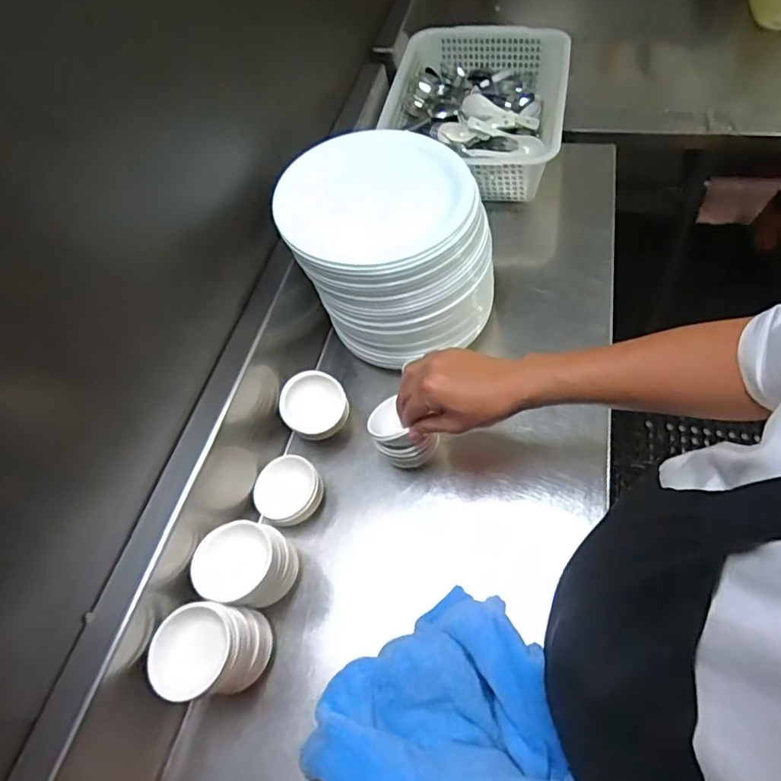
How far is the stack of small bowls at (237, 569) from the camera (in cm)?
55.2
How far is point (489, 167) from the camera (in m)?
0.900
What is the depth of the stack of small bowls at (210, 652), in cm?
50.8
